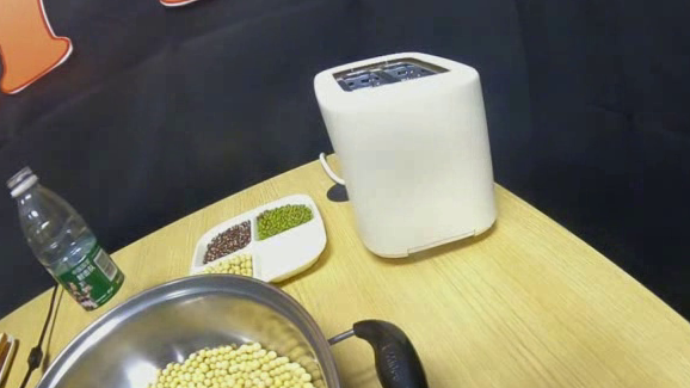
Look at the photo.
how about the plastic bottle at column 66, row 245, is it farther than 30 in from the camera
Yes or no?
no
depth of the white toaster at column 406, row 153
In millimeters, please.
253 mm
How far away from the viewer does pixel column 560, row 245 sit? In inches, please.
10.5 in
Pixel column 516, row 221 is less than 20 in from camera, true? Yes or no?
yes
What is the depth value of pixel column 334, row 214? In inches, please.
16.0 in
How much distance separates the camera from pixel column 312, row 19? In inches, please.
21.8 in
